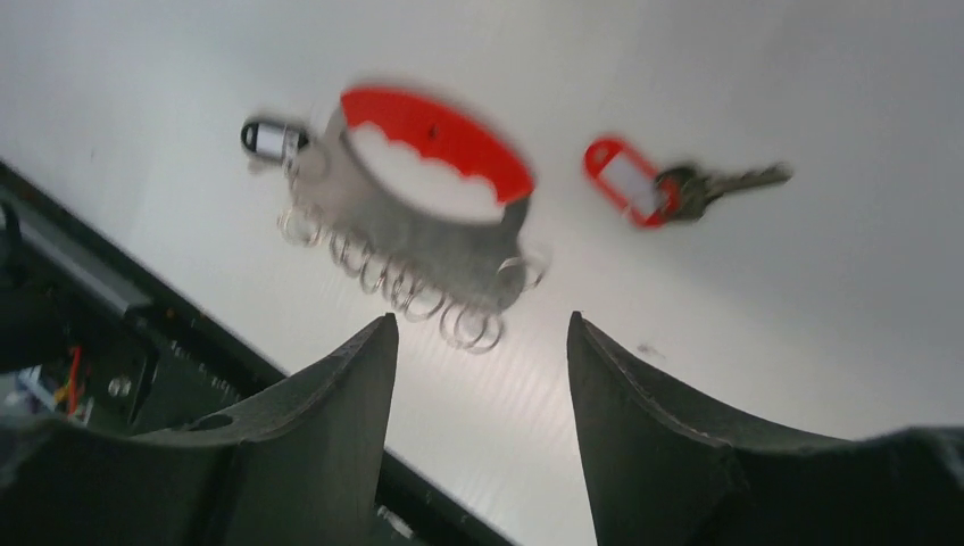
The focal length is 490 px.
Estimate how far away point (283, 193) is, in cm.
29.4
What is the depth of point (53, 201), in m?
0.38
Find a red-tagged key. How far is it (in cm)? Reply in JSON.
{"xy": [621, 173], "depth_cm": 22.1}
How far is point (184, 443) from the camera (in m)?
0.05
